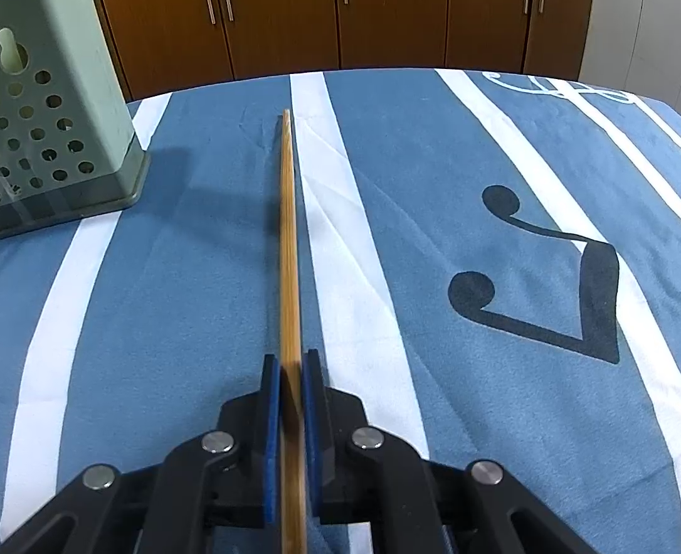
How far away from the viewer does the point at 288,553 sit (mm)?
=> 90mm.
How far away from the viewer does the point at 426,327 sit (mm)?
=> 143mm.
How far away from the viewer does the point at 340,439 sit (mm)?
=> 76mm.
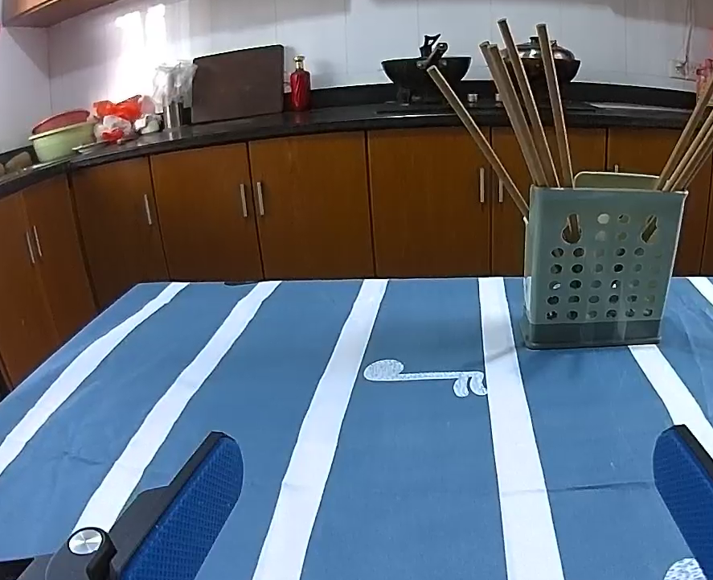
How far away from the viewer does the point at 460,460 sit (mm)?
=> 295mm.
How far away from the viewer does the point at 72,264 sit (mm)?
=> 1664mm.
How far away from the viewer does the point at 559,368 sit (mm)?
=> 377mm.
